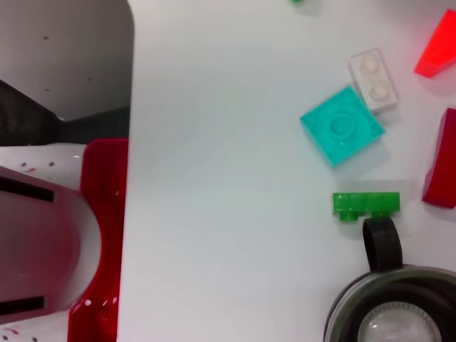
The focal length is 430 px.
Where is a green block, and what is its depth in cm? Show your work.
Location: (350, 206)
Opposite edges: (333, 206), (400, 206)
Apparent size = 400 - 333 = 67 px
Physical size: about 3.2 cm
Depth = focal length * physical size / apparent size = 430 * 3.2 / 67 = 20.5 cm
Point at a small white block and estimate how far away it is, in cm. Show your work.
Location: (366, 65)
Opposite edges: (361, 53), (385, 109)
Apparent size = sqrt((385 - 361)^2 + (109 - 53)^2) = 61 px
Physical size: about 3.5 cm
Depth = focal length * physical size / apparent size = 430 * 3.5 / 61 = 24.7 cm
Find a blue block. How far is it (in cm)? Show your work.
Location: (340, 125)
Opposite edges: (315, 143), (367, 109)
Apparent size = sqrt((367 - 315)^2 + (143 - 109)^2) = 62 px
Physical size: about 3.3 cm
Depth = focal length * physical size / apparent size = 430 * 3.3 / 62 = 22.9 cm
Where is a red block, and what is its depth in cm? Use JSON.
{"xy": [439, 56], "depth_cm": 22.5}
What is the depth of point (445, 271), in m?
0.186
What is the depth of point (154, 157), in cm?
25.4
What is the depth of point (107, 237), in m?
0.725
